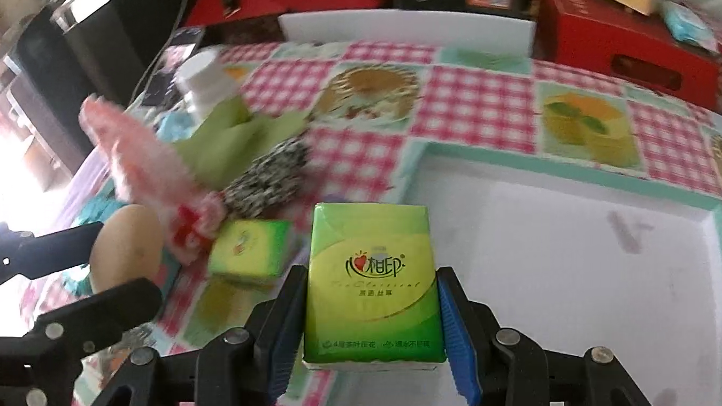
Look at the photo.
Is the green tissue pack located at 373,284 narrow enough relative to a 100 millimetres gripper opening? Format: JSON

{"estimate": true}

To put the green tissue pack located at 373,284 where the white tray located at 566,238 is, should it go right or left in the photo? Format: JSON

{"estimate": "right"}

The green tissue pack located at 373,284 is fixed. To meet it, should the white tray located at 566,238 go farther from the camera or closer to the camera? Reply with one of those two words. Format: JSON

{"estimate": "closer"}

